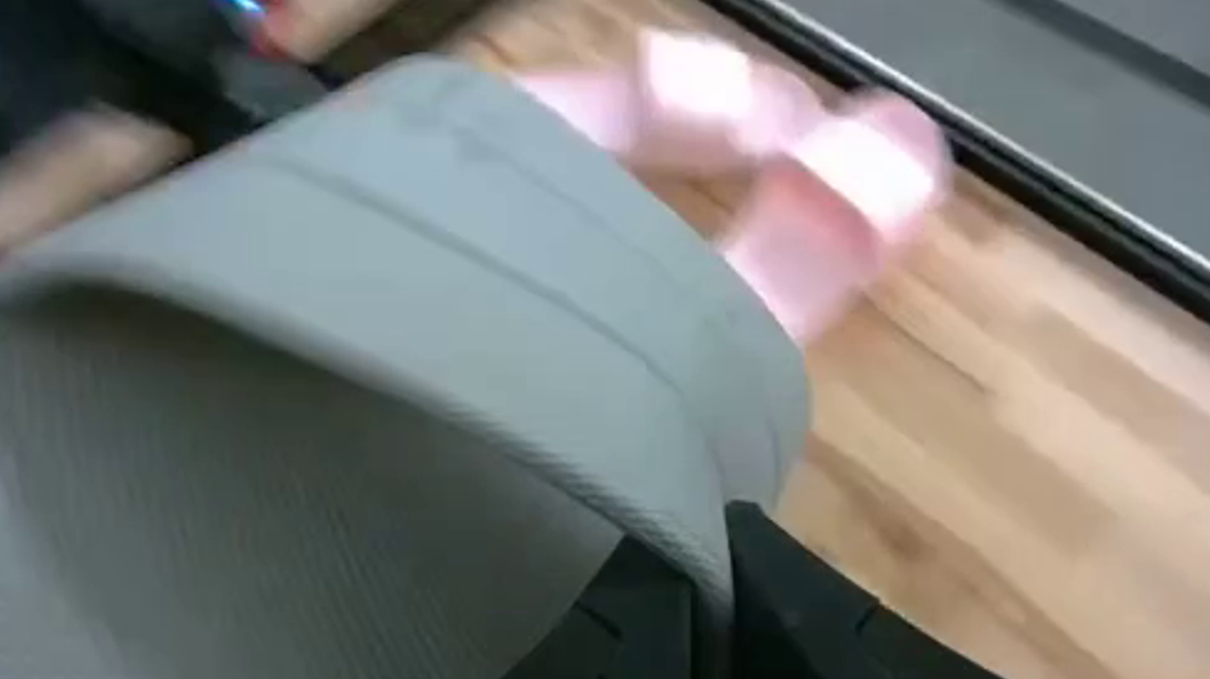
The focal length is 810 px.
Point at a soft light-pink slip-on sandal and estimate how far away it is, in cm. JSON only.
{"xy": [848, 192], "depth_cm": 50.5}
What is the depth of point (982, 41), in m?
1.792
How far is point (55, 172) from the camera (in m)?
0.679
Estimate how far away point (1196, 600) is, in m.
0.442
